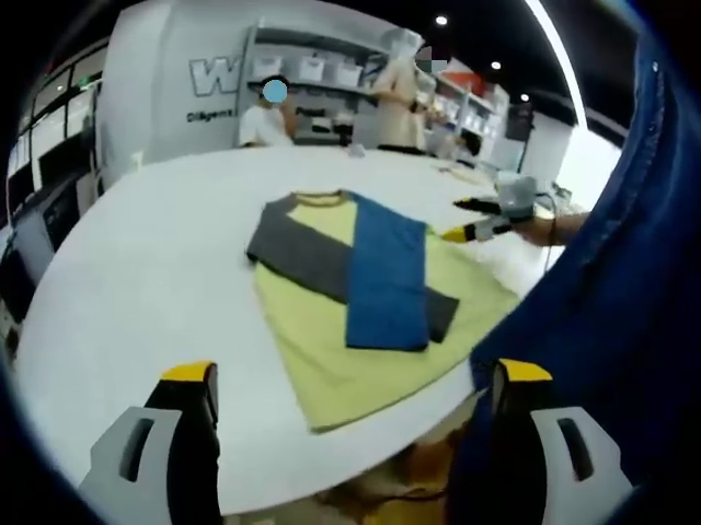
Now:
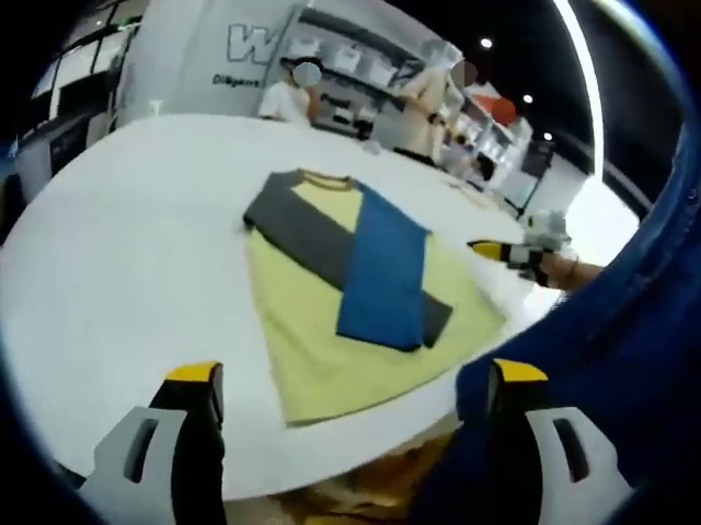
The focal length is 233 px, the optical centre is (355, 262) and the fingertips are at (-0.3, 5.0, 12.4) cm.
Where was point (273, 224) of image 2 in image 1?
[274, 254]
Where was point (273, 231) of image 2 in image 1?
[275, 260]
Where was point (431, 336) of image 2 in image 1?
[439, 331]
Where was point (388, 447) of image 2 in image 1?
[410, 441]
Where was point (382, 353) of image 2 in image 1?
[392, 357]
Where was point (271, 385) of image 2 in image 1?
[292, 400]
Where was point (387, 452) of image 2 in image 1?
[417, 442]
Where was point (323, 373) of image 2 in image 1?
[338, 383]
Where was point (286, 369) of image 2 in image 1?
[304, 384]
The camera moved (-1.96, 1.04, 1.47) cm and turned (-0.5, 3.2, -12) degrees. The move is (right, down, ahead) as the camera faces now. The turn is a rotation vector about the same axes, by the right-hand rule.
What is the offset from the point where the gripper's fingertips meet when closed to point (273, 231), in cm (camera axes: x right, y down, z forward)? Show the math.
Match in image 1: (275, 260)
Lens distortion: too large to triangulate
Depth ~ 26.7 cm
Right of the camera ~ -10.0 cm
Down from the camera ~ -3.8 cm
From the fingertips = (right, down, depth) - fingertips = (-10.0, -3.8, 26.7) - (-0.3, 5.0, 12.4) = (-9.7, -8.8, 14.3) cm
Between the fingers? no
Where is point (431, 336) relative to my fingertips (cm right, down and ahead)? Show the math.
Match in image 1: (439, 331)
Lens distortion: small
With the camera's turn undone = (439, 331) rotated by (0.5, -3.2, 12) degrees = (409, 342)
Parallax in x = 409 - 431 = -22 px
Pixels from centre = 409 - 355 = 54 px
Depth = (focal length * move right - pixels from centre * move ahead) / parallax = (233 * (-1.96) - 54 * 1.47) / (-22) = (-456.68 - 79.38) / (-22) = -536.06 / (-22) = 24.4 cm
Right of the camera ~ 8.5 cm
Down from the camera ~ 8.3 cm
From the fingertips = (right, down, depth) - fingertips = (8.5, 8.3, 24.4) - (-0.3, 5.0, 12.4) = (8.8, 3.3, 12.0) cm
Between the fingers? no
